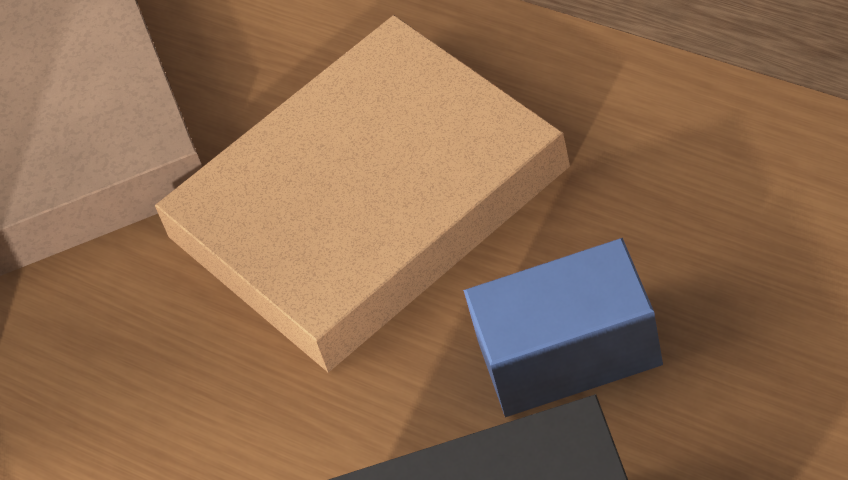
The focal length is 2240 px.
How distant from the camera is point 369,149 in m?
1.18

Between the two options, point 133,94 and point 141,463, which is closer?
point 141,463

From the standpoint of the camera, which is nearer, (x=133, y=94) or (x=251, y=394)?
(x=251, y=394)

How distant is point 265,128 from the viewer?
119.7 centimetres

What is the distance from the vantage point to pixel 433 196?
114.8 centimetres

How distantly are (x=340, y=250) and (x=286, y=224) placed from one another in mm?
36

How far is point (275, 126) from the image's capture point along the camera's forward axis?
1197 millimetres

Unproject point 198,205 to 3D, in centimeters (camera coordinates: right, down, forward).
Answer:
(-11.8, -1.8, 117.3)

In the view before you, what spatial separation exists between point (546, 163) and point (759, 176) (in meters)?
0.11

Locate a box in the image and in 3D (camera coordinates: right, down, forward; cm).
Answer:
[363, 190], at (-3.1, -2.6, 115.9)

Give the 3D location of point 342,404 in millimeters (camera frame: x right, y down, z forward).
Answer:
(-41, 82, 1116)

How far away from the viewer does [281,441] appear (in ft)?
3.64

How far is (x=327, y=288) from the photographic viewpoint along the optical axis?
1.12 m

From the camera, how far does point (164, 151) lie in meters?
1.19

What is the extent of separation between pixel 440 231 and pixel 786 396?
0.19m

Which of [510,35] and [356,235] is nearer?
[356,235]

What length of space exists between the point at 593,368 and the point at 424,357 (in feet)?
0.30

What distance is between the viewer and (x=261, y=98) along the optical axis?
1252mm
